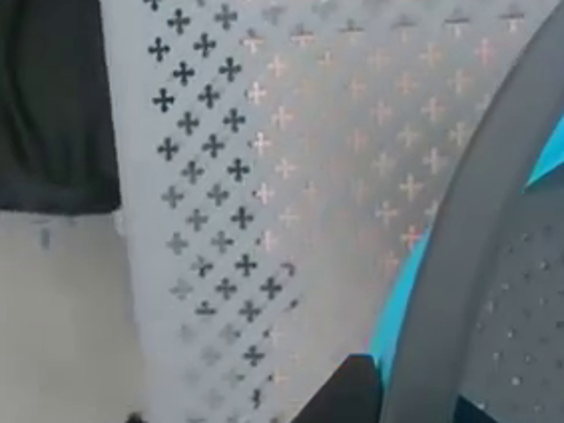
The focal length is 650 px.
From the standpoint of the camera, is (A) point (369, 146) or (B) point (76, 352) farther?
(B) point (76, 352)

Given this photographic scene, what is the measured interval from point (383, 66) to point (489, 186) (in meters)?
0.126

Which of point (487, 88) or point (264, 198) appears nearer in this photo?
point (487, 88)

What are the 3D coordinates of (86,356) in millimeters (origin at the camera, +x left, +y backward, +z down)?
(315, -1053, 236)

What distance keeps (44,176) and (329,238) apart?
0.443 m

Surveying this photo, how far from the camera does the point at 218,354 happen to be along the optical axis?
0.716ft

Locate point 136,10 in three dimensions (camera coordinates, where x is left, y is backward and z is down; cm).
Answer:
(4.6, -21.5, -6.3)

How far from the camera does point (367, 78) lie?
198 mm

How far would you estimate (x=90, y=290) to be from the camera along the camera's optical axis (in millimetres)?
1039

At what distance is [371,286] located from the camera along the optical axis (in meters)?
0.204

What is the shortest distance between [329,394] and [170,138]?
0.145 metres

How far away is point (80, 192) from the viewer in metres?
0.595

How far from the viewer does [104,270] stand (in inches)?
40.66

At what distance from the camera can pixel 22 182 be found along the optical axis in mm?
591

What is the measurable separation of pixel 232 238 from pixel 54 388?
976 millimetres

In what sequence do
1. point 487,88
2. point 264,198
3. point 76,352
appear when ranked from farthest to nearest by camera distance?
point 76,352, point 264,198, point 487,88

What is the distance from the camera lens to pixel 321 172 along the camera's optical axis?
0.204 m

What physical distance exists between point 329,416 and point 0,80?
1.810ft

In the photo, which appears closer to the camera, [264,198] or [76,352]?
[264,198]

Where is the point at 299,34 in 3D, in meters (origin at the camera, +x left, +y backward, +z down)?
(-0.006, -0.203, -0.054)

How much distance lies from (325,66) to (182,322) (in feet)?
0.316

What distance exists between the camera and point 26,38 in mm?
558

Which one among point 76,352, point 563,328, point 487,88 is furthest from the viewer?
point 76,352
